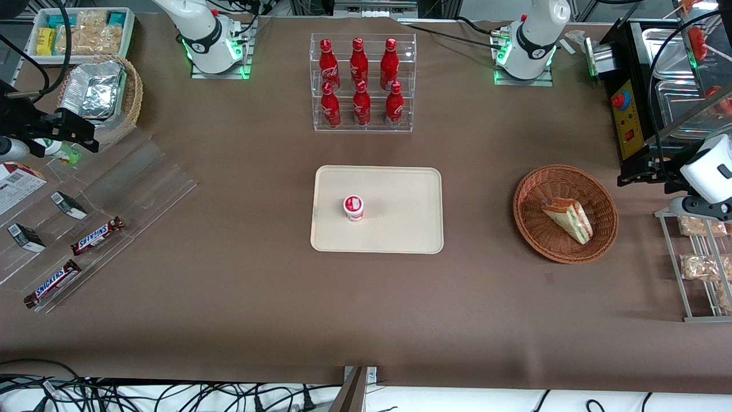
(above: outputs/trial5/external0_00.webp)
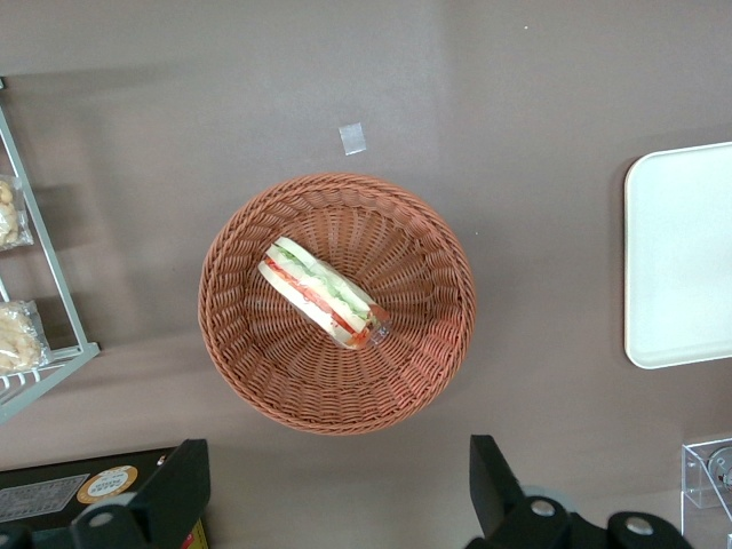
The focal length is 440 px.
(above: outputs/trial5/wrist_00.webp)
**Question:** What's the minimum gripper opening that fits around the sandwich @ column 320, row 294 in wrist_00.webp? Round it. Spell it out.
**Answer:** five centimetres

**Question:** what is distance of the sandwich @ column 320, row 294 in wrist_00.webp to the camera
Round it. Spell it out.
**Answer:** forty-two centimetres

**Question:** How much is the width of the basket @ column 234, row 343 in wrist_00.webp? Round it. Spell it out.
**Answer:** twenty-nine centimetres

